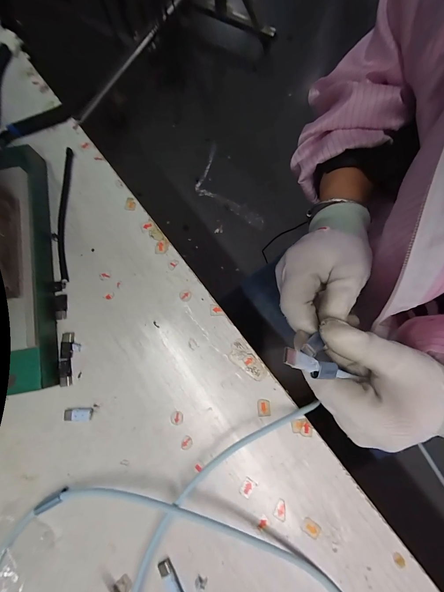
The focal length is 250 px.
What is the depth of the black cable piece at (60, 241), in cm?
21.7
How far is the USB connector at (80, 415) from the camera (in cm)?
19.1
